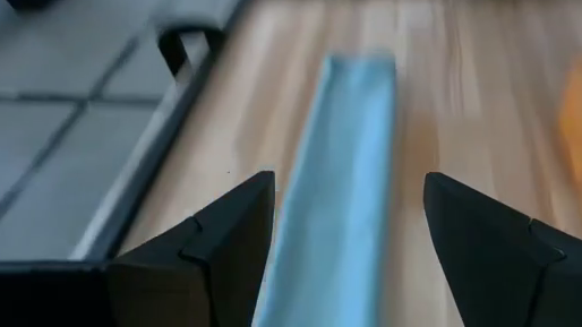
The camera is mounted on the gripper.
The approach-axis offset between the TCP and the strip seen at [349, 169] is 0.21 m.
